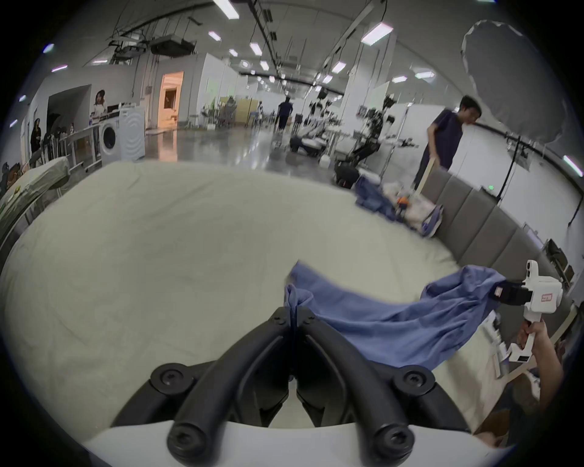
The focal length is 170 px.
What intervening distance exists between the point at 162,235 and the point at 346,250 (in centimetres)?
47.3

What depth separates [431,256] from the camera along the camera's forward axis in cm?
55.5

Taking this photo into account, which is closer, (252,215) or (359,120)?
(252,215)

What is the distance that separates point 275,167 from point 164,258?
253.3 cm

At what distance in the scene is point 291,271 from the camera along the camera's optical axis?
353mm

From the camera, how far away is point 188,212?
0.422 metres

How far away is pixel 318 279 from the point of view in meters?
0.340

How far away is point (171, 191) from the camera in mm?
487

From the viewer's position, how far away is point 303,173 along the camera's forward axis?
8.415 feet

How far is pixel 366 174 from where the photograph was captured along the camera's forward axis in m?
2.211

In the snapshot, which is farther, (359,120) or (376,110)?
(359,120)

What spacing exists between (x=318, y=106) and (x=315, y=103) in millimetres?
102

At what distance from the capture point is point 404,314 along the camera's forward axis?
10.91 inches

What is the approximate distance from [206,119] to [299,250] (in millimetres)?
6660

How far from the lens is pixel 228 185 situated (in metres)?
0.604

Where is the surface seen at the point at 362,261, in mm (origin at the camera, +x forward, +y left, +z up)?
(439, -191, -73)

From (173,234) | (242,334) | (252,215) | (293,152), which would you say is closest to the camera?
(242,334)

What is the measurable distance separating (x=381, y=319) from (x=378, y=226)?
1.447 ft

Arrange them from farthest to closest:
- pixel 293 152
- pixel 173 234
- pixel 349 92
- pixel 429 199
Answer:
pixel 349 92, pixel 293 152, pixel 429 199, pixel 173 234

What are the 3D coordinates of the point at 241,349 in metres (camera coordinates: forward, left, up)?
(0.061, 0.022, -0.049)

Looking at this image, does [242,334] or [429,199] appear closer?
[242,334]

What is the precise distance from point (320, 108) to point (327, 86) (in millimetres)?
3503

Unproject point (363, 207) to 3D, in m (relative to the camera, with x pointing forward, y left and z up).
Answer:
(0.752, -0.328, 0.126)
